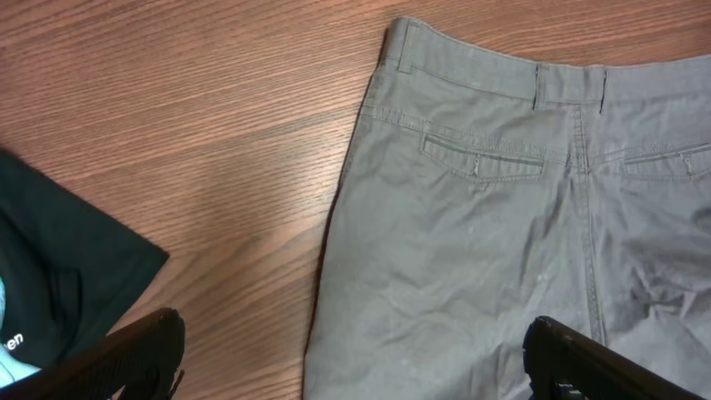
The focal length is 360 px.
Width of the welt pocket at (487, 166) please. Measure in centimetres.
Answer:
3.3 cm.
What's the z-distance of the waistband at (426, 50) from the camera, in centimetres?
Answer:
35.8 cm.
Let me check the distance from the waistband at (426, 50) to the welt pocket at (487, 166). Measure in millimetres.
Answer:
131 mm.
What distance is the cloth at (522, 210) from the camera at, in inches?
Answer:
14.6 in.
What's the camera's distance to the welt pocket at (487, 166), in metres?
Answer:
0.367 m.
